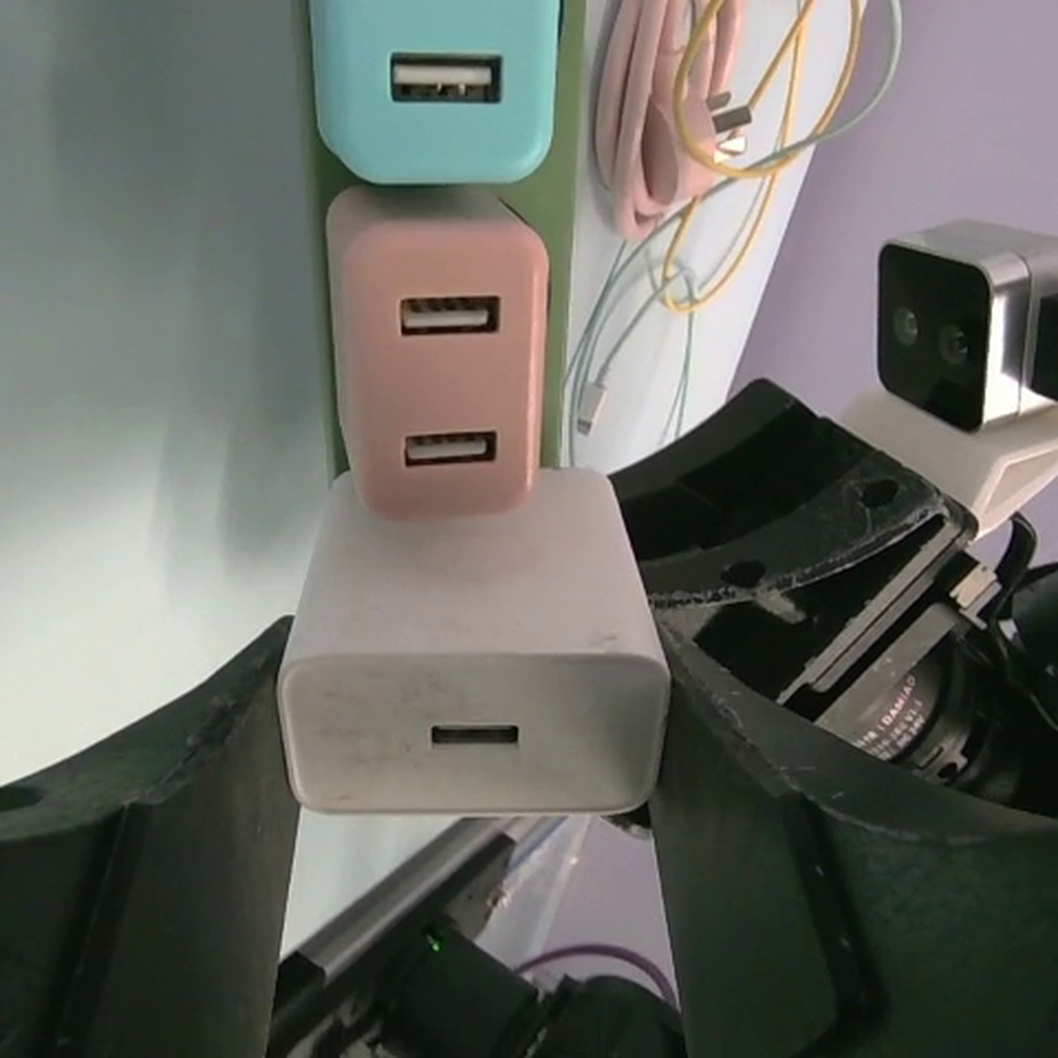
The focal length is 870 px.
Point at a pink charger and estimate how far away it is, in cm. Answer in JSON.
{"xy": [437, 353], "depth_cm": 11.4}
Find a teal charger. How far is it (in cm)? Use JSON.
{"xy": [437, 78], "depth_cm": 10.0}
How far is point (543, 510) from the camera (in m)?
0.14
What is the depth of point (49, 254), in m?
0.14
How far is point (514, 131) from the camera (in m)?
0.10
